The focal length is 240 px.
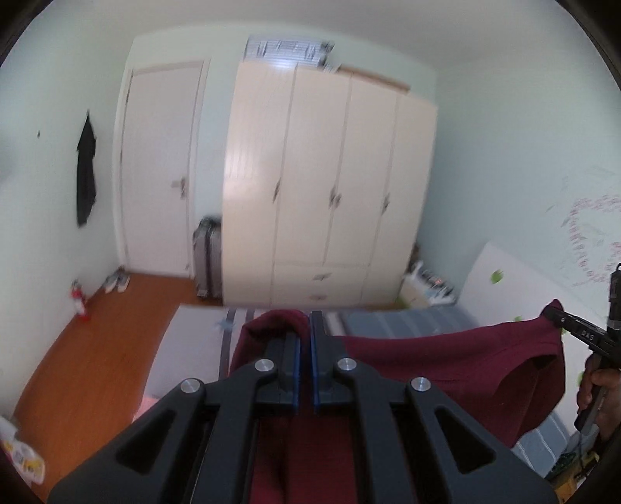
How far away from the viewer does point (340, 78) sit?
4.443ft

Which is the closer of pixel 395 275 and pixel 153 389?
pixel 153 389

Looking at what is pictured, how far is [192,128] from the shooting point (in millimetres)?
1686

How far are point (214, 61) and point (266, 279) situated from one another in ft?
6.542

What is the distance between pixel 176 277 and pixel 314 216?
1600 millimetres

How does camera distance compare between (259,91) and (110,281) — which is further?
(110,281)

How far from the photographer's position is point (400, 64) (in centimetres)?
168.0

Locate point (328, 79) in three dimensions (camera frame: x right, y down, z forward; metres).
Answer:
(0.143, -1.220, 1.343)

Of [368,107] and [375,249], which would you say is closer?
[368,107]

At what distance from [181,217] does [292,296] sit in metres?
1.256

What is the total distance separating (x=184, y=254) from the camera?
2104 millimetres

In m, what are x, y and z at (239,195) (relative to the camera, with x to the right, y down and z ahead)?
(-0.464, -0.382, 1.536)

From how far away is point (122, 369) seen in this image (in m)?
1.067

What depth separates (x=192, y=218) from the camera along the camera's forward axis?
198.6 centimetres

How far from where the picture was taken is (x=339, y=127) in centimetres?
149.3

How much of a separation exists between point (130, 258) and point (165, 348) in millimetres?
1764

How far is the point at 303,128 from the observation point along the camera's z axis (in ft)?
4.764
